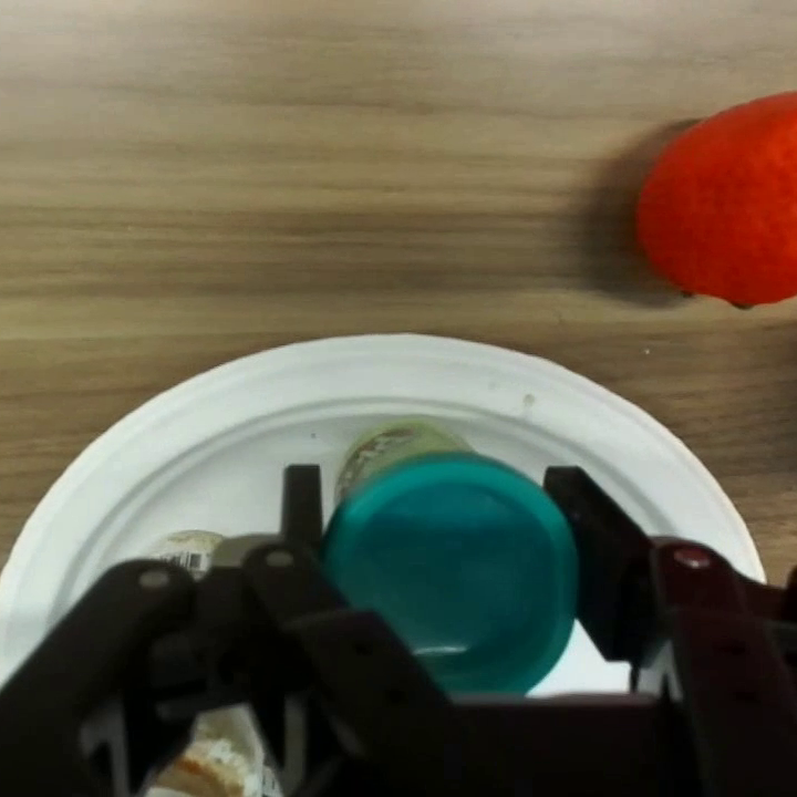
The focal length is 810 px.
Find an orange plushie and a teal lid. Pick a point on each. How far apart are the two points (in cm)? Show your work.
Orange plushie: pixel (758, 186), depth: about 15.8 cm
Teal lid: pixel (448, 544), depth: about 15.3 cm
Difference across the image: about 9.2 cm
Depth difference = 15.8 - 15.3 = 0.5 cm
Total distance = sqrt(difference across the image^2 + depth difference^2) = sqrt(9.2^2 + 0.5^2) = 9.2 cm
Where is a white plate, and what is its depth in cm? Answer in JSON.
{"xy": [178, 472], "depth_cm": 21.4}
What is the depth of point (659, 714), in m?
0.094
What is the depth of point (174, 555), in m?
0.221
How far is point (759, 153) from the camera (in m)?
0.157
